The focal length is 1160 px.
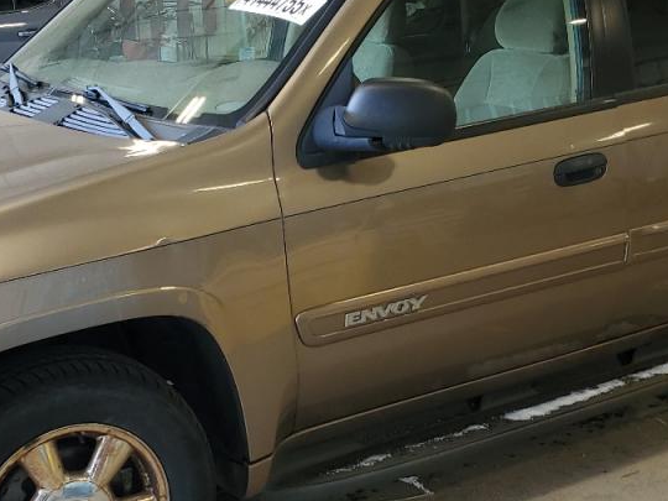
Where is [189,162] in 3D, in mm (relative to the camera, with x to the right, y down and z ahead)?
(-342, -207, 2733)

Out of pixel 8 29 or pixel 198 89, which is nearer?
pixel 198 89

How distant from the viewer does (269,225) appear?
9.16 ft

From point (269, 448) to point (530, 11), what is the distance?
1484 millimetres

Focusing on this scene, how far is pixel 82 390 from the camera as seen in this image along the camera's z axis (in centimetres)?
258

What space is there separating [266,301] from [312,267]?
0.15 metres

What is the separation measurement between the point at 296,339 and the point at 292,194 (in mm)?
363

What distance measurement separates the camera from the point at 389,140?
2.79 meters

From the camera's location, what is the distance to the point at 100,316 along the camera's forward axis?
2568 millimetres

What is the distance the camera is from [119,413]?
2.64 metres

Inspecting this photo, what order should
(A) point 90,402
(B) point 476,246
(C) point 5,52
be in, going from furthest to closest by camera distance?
1. (C) point 5,52
2. (B) point 476,246
3. (A) point 90,402

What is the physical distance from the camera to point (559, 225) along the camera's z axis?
3.35 m

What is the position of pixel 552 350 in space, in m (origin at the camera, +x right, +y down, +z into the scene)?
(0.65, 0.30, 3.54)

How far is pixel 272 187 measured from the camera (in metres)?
2.81

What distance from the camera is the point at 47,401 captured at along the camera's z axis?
99.8 inches

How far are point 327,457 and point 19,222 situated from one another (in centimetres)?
106

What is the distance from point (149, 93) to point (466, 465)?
1659 mm

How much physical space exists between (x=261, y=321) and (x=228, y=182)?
0.35 metres

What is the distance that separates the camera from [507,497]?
12.0ft

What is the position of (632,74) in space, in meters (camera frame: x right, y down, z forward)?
(0.87, -0.52, 3.52)

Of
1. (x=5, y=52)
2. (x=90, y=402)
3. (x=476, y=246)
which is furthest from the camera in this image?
(x=5, y=52)

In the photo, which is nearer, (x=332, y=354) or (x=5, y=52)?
(x=332, y=354)

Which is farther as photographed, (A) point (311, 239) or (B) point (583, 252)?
(B) point (583, 252)
